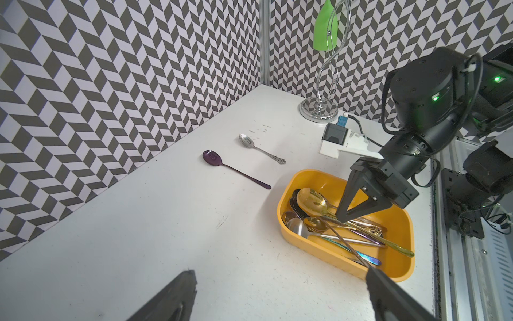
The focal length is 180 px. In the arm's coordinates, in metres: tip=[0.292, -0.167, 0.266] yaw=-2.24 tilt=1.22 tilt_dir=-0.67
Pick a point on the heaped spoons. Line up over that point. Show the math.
Heaped spoons: at (313, 223)
Where the gripper would land: below the image
Gap right in the image: about 0.099 m
Gap up in the image: about 0.152 m
Image right, in the arm's axes = (cos(yaw), sin(yaw)) = (cos(-2.24), sin(-2.24)) = (-0.620, -0.784)
Image up, in the arm's axes = (-sin(yaw), cos(yaw)) = (0.784, -0.620)
Move = gap right * image right + gap up * image up = 0.099 * (-0.620, -0.784) + 0.152 * (0.784, -0.620) = (0.058, -0.172) m
New position = tip + move = (0.292, -0.167) + (0.058, -0.172) = (0.350, -0.339) m
Length of the move = sqrt(0.058^2 + (-0.172)^2) = 0.182 m
Lined up before moving (within 0.02 m)? 0.182 >= 0.02, so no
